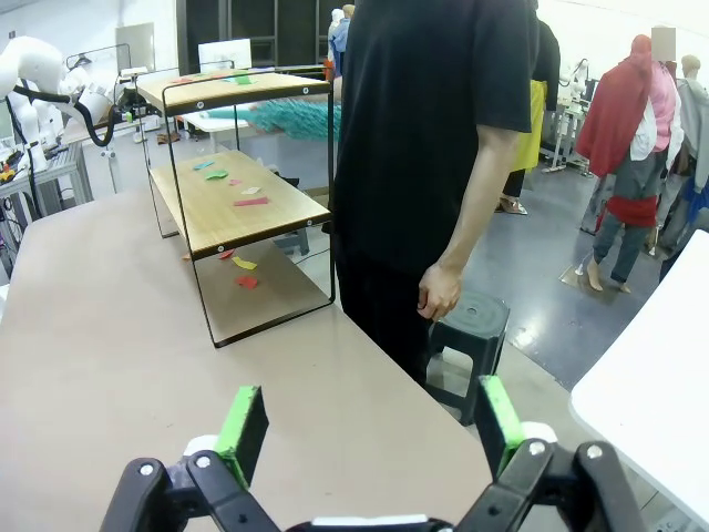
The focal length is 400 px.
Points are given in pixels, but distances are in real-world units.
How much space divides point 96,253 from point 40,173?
1.635m

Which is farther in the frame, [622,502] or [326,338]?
[326,338]

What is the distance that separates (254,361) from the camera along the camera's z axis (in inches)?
21.08

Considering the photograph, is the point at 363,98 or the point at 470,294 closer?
the point at 363,98

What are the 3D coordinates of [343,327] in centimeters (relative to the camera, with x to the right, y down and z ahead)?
(-1.6, 7.8, 60.1)

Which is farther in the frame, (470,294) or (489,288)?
(489,288)

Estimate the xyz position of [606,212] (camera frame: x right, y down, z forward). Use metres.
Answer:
(1.474, -0.374, 1.996)

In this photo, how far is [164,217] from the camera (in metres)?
0.907

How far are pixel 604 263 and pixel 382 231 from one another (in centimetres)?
237.7

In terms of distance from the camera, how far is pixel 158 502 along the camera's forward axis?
0.081 metres

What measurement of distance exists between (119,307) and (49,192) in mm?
2216

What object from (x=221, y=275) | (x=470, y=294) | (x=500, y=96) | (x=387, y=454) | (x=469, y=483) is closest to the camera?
(x=469, y=483)

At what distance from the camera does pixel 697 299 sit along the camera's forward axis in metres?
0.667

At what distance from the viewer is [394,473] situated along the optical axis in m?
0.400

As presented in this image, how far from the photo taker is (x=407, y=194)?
2.220ft

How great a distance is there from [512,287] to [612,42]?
161.49 inches

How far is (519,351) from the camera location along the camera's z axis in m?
1.739

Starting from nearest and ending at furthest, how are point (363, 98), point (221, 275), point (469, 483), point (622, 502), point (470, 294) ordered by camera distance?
point (622, 502) < point (469, 483) < point (363, 98) < point (221, 275) < point (470, 294)

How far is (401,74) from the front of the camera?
0.572 m

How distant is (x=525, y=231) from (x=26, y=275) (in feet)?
9.675

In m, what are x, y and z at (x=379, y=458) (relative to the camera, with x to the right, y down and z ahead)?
(0.028, 0.205, 0.417)

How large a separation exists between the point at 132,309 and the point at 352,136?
50.1 centimetres

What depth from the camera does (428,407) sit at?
0.480 m
